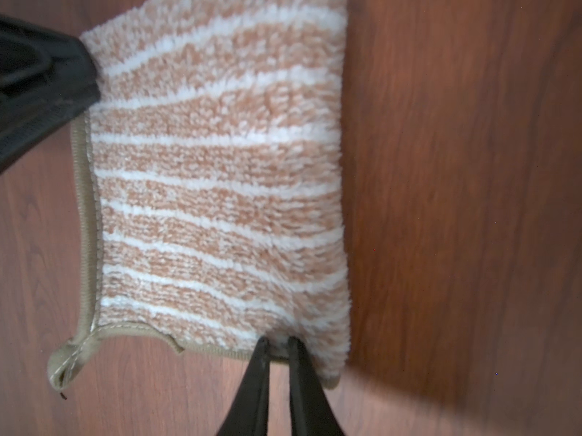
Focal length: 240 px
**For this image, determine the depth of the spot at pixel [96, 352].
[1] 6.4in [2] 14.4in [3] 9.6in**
1

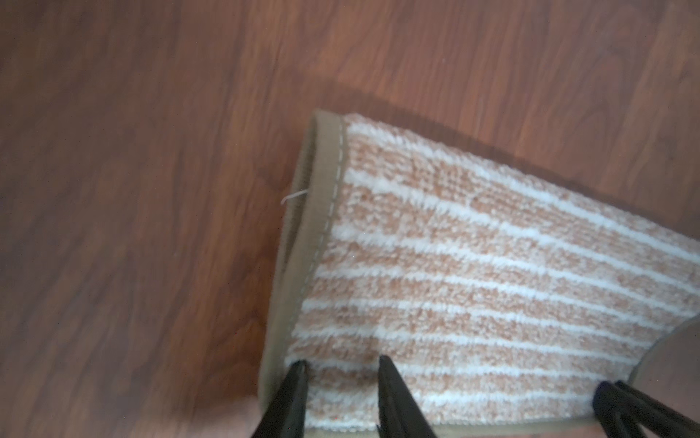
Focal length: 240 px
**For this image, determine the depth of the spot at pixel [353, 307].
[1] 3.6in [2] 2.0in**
1

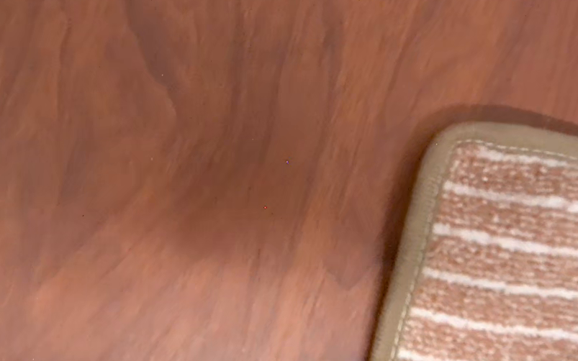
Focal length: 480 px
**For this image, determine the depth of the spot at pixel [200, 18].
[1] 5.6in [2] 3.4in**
1

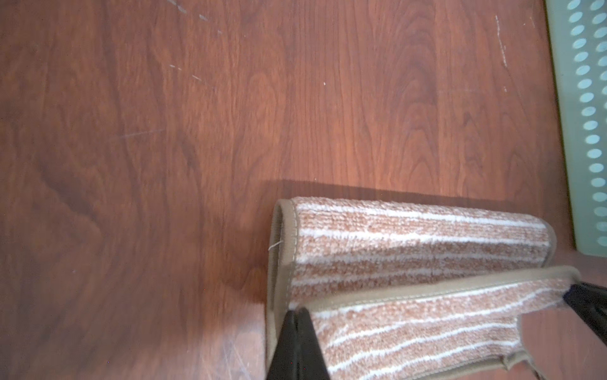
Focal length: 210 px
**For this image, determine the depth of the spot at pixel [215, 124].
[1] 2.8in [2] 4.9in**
2

